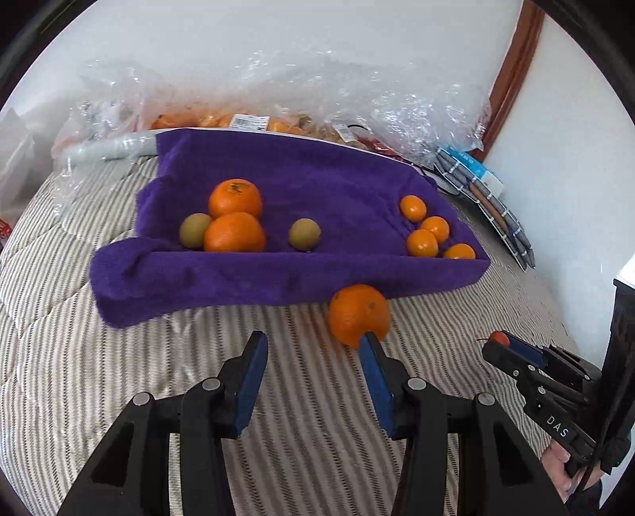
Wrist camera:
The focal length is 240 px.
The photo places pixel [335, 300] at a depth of 14.9 cm.
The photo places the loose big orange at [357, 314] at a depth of 13.9 cm.
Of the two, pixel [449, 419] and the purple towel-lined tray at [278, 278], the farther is the purple towel-lined tray at [278, 278].
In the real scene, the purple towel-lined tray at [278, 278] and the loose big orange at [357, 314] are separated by 5.1 cm, point to point.
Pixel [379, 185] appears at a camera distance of 30.4 cm.
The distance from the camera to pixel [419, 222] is 27.3 cm.
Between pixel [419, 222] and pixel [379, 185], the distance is 7.6 cm.
